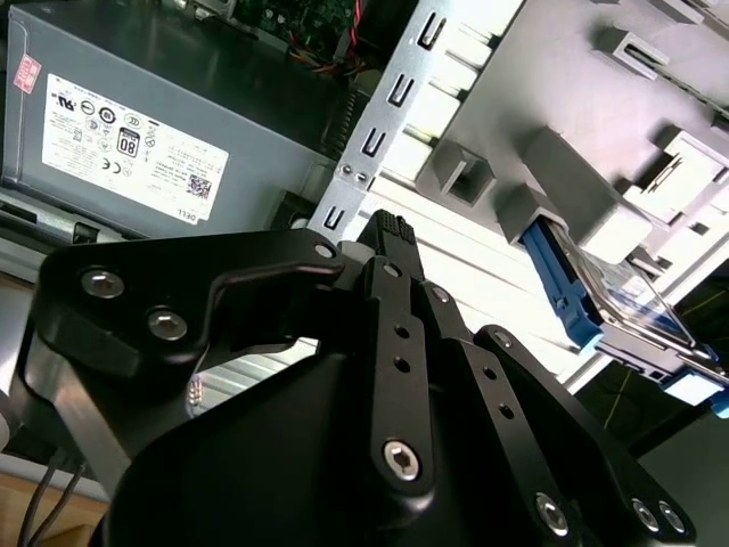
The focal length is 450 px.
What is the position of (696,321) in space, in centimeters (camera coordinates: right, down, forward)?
(107.0, 16.2, 143.0)

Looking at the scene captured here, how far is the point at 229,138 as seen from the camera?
0.19 meters

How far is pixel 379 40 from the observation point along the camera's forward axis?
0.17m

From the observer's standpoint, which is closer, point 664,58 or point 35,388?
point 35,388

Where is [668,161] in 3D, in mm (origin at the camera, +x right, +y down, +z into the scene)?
(233, -84, 341)

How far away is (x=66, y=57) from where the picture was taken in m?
0.18

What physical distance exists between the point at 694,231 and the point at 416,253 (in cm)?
36.1

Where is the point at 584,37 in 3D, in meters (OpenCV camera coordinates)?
(0.150, -0.158, 0.301)

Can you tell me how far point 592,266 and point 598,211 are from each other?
0.09 meters

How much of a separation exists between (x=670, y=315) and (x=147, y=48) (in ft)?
1.13

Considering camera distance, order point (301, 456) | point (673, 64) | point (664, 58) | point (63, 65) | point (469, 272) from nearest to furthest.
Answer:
point (301, 456) → point (63, 65) → point (664, 58) → point (673, 64) → point (469, 272)

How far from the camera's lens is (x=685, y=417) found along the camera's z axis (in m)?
1.63

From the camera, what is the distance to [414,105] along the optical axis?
169mm

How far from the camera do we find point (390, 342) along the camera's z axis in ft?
0.29

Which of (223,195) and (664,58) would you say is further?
(664,58)

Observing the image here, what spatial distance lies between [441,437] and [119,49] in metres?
0.20

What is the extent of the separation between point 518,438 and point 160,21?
26.3cm

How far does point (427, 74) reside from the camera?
0.533 feet

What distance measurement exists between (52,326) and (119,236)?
16.6 cm

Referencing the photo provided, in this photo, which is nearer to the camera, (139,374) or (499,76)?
(139,374)

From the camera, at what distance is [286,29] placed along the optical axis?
0.29 meters

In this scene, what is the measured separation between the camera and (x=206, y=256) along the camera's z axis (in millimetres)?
91

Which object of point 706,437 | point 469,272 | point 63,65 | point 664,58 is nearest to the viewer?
point 63,65
